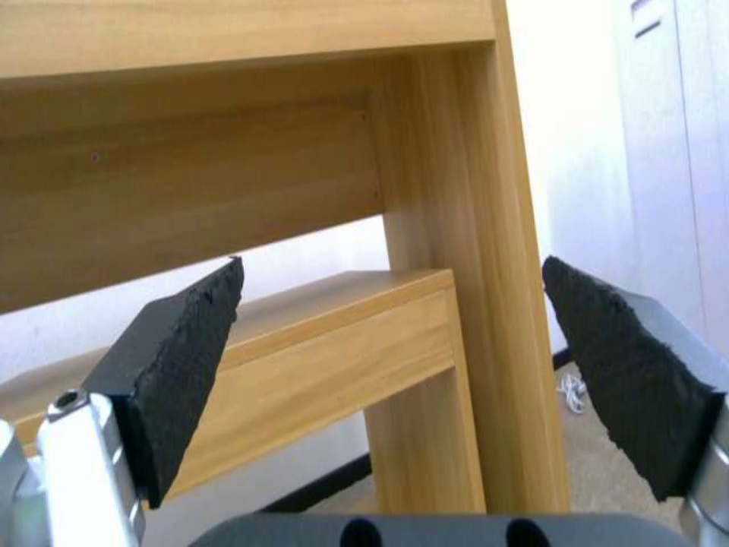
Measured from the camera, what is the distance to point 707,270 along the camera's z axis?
0.896 meters

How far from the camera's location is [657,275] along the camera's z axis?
101.0cm

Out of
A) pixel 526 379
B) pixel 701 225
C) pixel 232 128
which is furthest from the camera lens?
pixel 701 225

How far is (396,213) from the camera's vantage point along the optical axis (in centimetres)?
70.5

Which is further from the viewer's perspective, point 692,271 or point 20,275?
point 692,271

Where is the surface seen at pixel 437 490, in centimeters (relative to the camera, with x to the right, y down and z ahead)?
(10.6, 24.7, 55.4)

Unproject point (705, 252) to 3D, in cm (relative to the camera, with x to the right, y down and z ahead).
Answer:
(83.3, -3.9, 89.4)

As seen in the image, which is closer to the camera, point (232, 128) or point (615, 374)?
point (615, 374)

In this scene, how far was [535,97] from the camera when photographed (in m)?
1.338

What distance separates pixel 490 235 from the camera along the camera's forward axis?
1.602 feet

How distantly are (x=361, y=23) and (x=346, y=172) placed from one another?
1.270 feet

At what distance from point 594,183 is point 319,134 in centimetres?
123.7

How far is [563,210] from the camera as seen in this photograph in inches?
54.90

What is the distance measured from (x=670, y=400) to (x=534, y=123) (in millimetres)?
1443

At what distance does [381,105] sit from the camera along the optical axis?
679mm

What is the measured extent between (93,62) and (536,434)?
1.803 feet

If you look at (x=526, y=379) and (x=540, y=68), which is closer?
(x=526, y=379)

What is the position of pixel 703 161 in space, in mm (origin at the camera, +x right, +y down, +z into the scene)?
(799, -200, 862)

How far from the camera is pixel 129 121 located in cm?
58.8

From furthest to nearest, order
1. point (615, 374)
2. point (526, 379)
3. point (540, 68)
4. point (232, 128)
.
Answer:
point (540, 68) → point (232, 128) → point (526, 379) → point (615, 374)

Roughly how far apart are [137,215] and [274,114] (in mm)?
268

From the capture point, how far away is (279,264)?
0.971 m

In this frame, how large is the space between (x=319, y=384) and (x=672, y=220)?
3.396 feet
